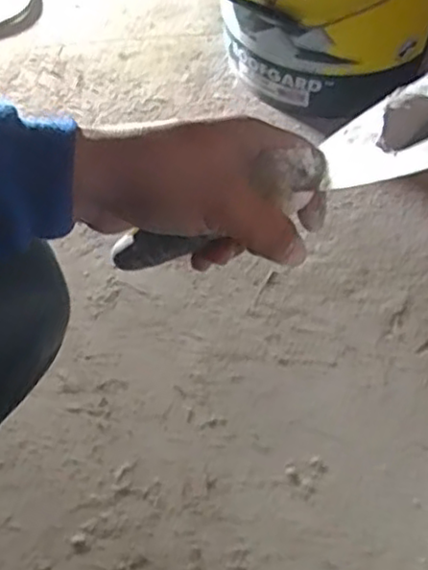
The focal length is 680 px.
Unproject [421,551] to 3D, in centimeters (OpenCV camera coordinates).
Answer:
(16.1, 20.5, 56.1)

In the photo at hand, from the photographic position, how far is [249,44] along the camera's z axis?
794 millimetres

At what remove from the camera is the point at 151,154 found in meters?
0.313

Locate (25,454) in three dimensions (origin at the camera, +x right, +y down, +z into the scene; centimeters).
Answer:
(-16.6, 14.7, 61.1)

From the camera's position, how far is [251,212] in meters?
0.325

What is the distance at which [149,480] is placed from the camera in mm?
597

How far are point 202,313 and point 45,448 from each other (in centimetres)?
19.2

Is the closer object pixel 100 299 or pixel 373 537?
pixel 373 537

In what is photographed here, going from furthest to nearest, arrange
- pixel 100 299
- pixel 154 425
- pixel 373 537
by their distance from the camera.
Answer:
1. pixel 100 299
2. pixel 154 425
3. pixel 373 537

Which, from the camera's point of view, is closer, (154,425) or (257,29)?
(154,425)

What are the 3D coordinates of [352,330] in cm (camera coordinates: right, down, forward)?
(13.2, 4.2, 66.8)

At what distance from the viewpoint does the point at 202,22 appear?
3.113 feet

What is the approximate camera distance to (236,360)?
0.655m

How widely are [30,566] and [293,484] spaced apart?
0.222 m

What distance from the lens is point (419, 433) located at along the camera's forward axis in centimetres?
61.2

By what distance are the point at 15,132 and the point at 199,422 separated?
0.374 metres

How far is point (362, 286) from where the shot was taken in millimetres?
692

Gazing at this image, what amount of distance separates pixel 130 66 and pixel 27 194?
0.678 metres

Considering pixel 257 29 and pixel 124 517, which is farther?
pixel 257 29

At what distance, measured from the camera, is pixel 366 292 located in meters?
0.689

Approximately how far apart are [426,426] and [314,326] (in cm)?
13.2

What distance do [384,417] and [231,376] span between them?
13.9cm

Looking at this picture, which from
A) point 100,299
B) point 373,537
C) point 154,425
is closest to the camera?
point 373,537
